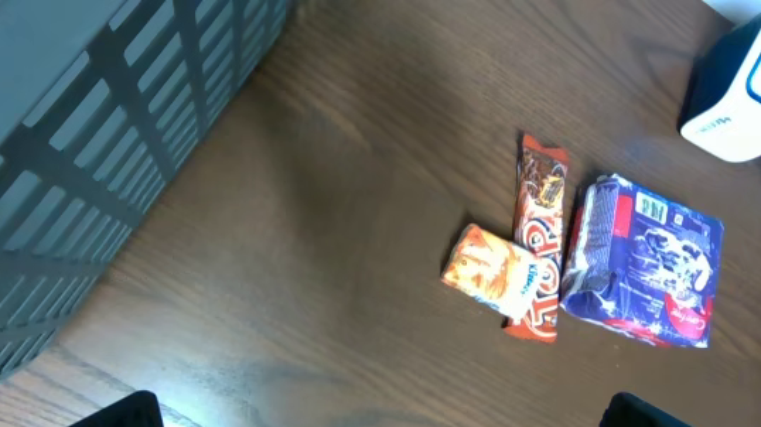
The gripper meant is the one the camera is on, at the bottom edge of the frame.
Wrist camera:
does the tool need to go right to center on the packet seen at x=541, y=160 Yes.
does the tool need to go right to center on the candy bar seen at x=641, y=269 Yes.
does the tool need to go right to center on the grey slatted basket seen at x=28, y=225 No.
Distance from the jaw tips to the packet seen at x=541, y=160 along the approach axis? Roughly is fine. 33 cm.
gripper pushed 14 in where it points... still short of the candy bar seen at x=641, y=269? No.
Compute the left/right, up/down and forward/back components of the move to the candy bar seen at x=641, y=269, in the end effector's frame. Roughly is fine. Right by 22 cm, down by 10 cm and forward by 26 cm.
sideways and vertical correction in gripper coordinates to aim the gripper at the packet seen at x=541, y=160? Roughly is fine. Right by 14 cm and down by 3 cm.
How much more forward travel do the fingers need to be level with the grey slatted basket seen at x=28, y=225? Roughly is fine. 9 cm.
